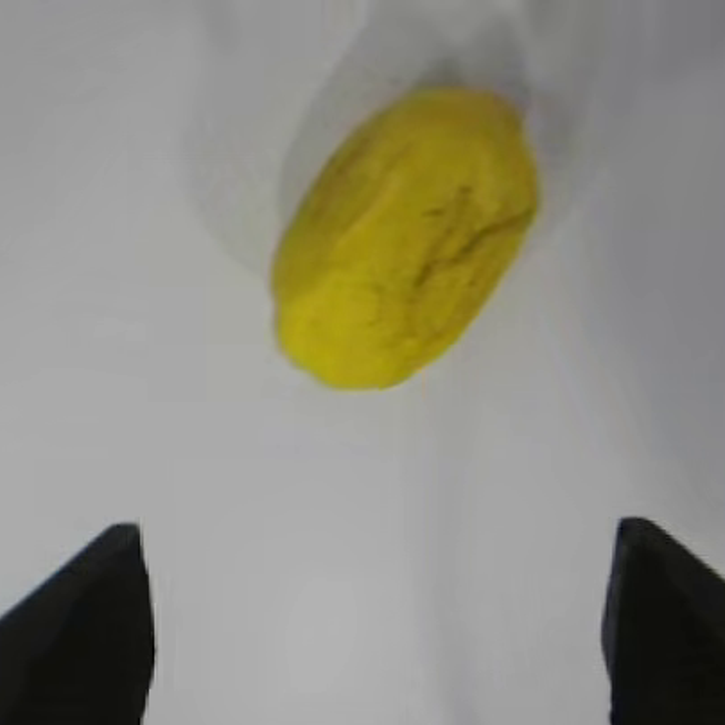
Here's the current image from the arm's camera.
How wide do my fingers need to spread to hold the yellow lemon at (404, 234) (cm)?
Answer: I'd say 5.2cm.
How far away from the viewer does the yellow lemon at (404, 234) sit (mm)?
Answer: Maybe 187mm.
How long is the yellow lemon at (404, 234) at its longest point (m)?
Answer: Roughly 0.077m at its longest.
